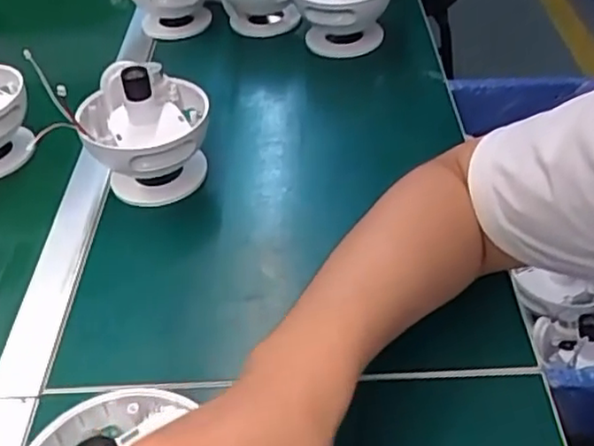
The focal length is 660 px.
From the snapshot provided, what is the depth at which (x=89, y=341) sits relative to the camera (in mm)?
475

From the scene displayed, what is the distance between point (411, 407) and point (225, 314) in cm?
15.3

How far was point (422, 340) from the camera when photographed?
46.2 cm

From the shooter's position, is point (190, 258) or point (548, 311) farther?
point (548, 311)

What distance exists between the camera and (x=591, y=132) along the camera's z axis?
37.3 centimetres

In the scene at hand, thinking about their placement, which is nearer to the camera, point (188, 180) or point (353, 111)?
point (188, 180)

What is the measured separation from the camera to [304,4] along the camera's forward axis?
2.402ft

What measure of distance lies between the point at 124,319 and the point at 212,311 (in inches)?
2.59

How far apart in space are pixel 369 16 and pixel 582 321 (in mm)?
417

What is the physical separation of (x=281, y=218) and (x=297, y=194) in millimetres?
38

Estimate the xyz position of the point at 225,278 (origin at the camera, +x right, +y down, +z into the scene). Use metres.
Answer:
(-0.058, 0.044, 0.530)

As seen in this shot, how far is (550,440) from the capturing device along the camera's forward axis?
0.414 metres

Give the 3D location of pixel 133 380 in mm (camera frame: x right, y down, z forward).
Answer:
(-117, 113, 469)

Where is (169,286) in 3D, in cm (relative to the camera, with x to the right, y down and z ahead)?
(-10.1, 5.0, 51.9)

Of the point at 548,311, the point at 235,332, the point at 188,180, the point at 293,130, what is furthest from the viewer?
the point at 548,311

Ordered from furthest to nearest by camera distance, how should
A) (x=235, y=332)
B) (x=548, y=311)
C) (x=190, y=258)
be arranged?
(x=548, y=311) → (x=190, y=258) → (x=235, y=332)

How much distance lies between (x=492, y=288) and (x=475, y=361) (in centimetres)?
5.8

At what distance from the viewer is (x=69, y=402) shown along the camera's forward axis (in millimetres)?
465

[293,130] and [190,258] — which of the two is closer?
[190,258]

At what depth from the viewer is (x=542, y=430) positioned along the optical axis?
0.421 meters

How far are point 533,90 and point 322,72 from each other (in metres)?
0.386

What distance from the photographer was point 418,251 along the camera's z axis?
416 millimetres

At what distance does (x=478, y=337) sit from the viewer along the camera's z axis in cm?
46.2
